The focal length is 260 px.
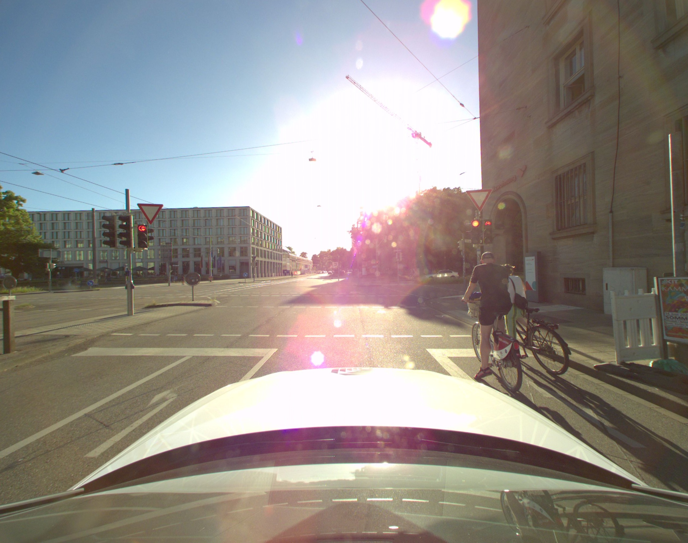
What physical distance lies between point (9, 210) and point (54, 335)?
5591 centimetres

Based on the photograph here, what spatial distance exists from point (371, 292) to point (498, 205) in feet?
30.8

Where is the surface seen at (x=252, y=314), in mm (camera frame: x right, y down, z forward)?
(-3566, 1607, 9512)

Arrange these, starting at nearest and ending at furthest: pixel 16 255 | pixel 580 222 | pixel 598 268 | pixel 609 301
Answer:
pixel 609 301, pixel 598 268, pixel 580 222, pixel 16 255

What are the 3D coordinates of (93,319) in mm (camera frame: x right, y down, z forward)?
(-8457, 1630, 8519)

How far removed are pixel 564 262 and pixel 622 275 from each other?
2.28 meters

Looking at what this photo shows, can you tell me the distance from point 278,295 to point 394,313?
962 cm

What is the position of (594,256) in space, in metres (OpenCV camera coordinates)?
(7.52, -0.41, 7.88)

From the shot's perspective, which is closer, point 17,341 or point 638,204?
point 17,341

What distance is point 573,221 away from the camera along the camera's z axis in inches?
338

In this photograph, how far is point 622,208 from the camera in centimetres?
703

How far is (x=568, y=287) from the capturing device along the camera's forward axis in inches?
354

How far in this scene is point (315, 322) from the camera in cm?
795

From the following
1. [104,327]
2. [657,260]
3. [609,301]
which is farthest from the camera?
[104,327]

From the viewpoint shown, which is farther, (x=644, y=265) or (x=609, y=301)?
(x=644, y=265)

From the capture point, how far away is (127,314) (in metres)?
9.25

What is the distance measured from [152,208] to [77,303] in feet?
35.9

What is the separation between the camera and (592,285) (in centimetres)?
798

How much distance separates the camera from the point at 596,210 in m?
7.75

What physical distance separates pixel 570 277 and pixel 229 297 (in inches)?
656

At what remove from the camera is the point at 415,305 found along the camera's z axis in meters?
11.6

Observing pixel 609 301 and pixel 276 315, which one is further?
pixel 276 315

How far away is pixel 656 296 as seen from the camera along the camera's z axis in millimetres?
3665
